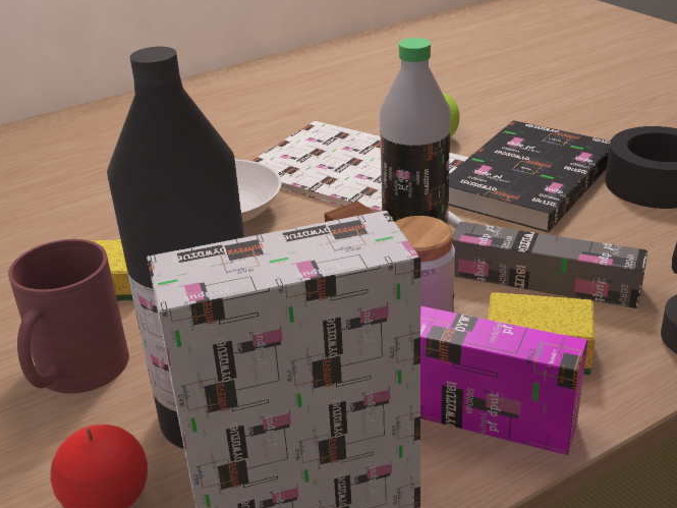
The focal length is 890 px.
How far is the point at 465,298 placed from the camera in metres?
0.863

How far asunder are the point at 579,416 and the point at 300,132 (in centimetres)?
60.0

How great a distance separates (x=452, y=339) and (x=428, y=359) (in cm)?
2.8

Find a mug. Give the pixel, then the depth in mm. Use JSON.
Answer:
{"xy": [68, 317], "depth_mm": 731}

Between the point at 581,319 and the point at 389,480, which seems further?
the point at 581,319

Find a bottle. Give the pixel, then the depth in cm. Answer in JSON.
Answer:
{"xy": [414, 138], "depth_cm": 85.1}

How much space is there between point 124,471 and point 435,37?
1069 millimetres

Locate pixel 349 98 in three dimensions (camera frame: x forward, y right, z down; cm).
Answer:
(129.9, 1.6, -22.7)

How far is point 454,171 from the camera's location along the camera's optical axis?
3.398ft

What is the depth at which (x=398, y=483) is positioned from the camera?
0.616m

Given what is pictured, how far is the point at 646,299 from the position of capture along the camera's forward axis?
84.8 cm

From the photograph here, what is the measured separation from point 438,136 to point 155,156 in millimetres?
355

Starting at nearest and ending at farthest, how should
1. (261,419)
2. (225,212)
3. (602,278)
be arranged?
(261,419)
(225,212)
(602,278)

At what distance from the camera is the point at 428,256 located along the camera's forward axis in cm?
76.9

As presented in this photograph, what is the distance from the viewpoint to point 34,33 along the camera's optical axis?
1.248 metres

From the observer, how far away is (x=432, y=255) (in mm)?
770

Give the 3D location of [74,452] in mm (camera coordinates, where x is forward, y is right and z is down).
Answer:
(625, -185, 139)

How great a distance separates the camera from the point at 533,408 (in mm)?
672

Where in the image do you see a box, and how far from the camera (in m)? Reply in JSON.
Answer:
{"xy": [297, 367], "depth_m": 0.537}
